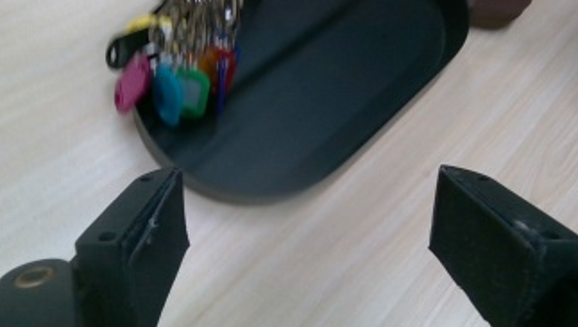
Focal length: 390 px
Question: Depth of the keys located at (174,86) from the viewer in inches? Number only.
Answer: 8.2

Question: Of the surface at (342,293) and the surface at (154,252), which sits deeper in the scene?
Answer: surface at (342,293)

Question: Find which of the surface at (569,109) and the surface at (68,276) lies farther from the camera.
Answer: surface at (569,109)

